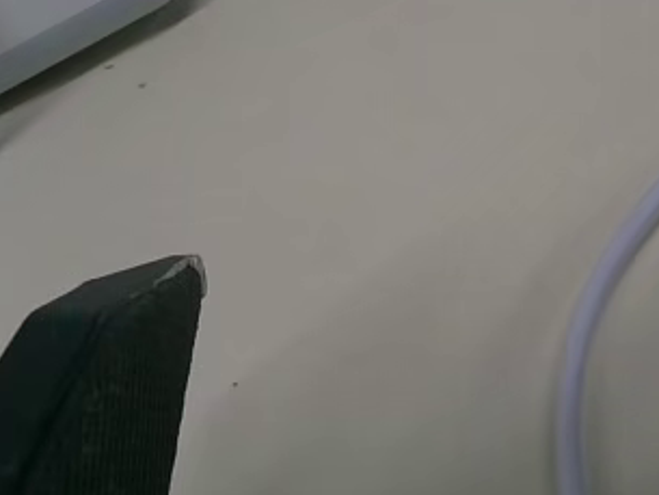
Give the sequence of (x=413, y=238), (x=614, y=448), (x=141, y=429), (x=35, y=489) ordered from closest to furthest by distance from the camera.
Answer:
1. (x=35, y=489)
2. (x=141, y=429)
3. (x=614, y=448)
4. (x=413, y=238)

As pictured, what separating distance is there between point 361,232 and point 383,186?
10 millimetres

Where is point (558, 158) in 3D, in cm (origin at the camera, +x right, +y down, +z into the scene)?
(4.0, -1.6, 14.7)

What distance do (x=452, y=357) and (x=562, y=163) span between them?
0.041m

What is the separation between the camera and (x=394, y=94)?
0.555 ft

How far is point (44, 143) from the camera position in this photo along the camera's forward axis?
0.650 ft

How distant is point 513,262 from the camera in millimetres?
139

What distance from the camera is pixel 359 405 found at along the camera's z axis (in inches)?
5.25

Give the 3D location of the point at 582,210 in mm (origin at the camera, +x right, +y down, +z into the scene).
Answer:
(42, -6, 139)

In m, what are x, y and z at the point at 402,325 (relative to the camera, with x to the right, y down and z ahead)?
(0.012, 0.013, 0.139)

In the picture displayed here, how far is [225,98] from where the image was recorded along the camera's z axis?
0.187m

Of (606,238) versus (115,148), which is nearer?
(606,238)

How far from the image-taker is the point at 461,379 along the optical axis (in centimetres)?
13.2

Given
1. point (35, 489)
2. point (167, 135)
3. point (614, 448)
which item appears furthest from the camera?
point (167, 135)

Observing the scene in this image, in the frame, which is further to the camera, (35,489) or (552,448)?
(552,448)

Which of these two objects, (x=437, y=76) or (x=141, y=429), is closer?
(x=141, y=429)

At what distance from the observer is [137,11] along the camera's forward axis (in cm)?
19.9

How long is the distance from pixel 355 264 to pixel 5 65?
0.101 meters

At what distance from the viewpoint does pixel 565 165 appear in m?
0.146

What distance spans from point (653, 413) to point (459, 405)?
2.9cm

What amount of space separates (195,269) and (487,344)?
0.052 m

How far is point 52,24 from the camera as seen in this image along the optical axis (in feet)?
0.635
